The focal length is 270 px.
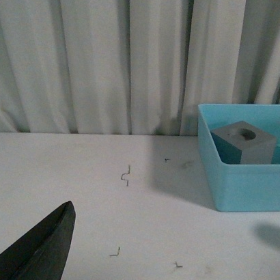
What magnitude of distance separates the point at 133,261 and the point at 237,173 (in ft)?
0.649

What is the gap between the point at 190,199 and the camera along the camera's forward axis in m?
0.485

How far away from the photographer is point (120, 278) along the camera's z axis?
0.356 m

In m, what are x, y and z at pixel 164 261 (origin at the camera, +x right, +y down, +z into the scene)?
(0.034, 0.171, 0.376)

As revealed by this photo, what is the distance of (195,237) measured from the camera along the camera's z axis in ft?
1.343

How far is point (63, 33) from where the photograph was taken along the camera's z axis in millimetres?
561

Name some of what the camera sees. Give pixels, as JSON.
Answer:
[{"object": "box", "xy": [278, 181]}]

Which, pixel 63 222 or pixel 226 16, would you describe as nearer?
pixel 63 222

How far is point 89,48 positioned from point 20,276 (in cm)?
54.4

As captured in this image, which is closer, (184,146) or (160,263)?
(160,263)

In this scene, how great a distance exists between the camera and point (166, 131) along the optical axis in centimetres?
68.3

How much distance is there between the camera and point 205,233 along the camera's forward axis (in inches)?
16.39

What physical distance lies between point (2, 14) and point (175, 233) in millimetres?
509

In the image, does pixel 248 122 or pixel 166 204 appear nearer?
pixel 166 204

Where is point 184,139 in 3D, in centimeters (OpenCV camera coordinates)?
(11.1, -0.2, 66.8)

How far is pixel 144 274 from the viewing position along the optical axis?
0.360 metres

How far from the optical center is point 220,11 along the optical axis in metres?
0.506

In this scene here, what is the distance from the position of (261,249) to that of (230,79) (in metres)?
0.356
